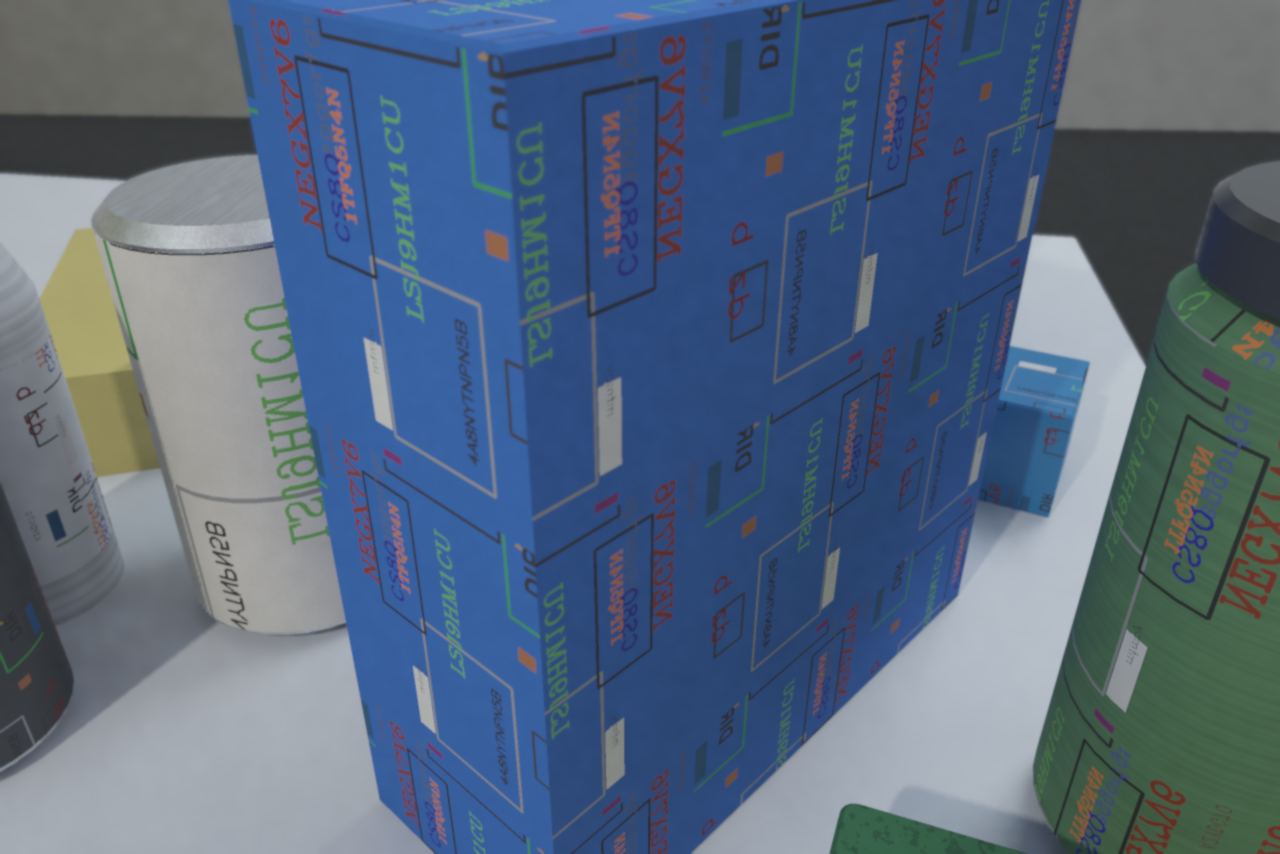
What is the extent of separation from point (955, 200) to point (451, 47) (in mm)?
126

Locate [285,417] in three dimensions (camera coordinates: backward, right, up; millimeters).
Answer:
(-253, -88, 2)

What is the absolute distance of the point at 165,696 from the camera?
0.889ft

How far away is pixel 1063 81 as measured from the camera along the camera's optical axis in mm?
230

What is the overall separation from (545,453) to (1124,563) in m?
0.119

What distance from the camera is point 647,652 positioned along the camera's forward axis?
18.4cm

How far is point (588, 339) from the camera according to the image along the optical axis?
14.2 centimetres

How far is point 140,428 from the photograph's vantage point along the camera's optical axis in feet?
1.173

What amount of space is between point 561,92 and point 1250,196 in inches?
4.64

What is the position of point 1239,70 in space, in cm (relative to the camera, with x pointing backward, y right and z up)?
(-337.5, 198.8, 118.2)

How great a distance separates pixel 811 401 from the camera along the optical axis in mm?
196

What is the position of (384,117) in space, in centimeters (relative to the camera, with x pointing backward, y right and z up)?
(-13.5, -3.4, 4.1)

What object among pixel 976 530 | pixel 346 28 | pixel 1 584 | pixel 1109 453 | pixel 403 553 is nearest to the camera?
pixel 346 28

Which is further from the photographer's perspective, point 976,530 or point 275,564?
point 976,530

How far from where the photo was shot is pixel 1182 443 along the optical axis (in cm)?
17.4

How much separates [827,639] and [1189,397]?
103mm

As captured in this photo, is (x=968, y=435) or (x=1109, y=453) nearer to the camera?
(x=968, y=435)

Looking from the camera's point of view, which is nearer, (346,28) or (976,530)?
(346,28)

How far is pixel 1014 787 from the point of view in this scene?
0.246 metres

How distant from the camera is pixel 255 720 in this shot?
10.38 inches

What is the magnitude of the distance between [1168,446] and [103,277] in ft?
1.308

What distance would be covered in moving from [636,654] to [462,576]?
1.38 inches

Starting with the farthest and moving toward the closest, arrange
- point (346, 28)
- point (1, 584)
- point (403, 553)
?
point (1, 584), point (403, 553), point (346, 28)
